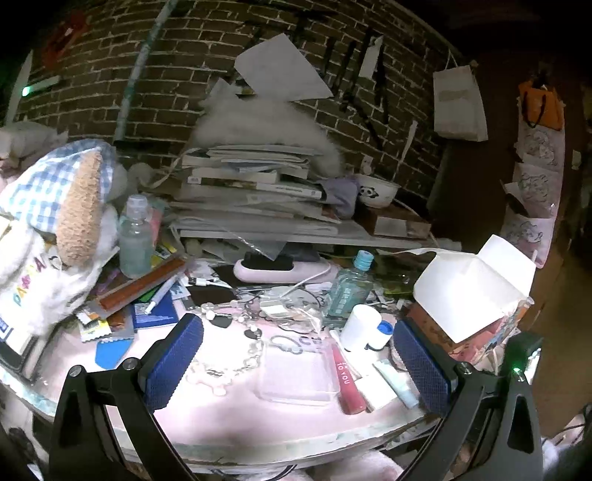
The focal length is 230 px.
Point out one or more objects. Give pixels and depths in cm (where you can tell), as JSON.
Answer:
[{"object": "red tube", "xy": [346, 381], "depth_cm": 20.6}, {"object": "clear plastic case", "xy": [296, 373]}, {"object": "plush toy", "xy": [55, 222]}, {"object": "table", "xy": [209, 425], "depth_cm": 13.8}, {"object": "bead chain", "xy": [229, 355]}]

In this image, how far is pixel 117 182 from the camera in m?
0.21

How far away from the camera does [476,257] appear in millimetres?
344

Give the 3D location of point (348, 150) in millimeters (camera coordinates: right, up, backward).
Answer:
(178, 342, -701)

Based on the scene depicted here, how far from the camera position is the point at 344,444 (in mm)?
149

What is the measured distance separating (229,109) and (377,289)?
1.665 ft

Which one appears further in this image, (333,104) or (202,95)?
(333,104)

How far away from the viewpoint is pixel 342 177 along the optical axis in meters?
0.48

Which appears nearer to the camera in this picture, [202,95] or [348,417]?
[348,417]

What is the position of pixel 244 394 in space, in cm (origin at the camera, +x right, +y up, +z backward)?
(-4.8, -13.2, -17.8)

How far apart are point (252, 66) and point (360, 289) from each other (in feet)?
2.21

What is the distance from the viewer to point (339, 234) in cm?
41.8

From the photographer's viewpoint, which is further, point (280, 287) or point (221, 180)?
point (221, 180)

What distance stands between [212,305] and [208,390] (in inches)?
4.74

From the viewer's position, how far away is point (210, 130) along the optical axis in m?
0.40

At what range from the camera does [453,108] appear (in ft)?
1.82

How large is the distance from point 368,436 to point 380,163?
808 millimetres

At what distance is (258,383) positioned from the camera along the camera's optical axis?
19.5cm
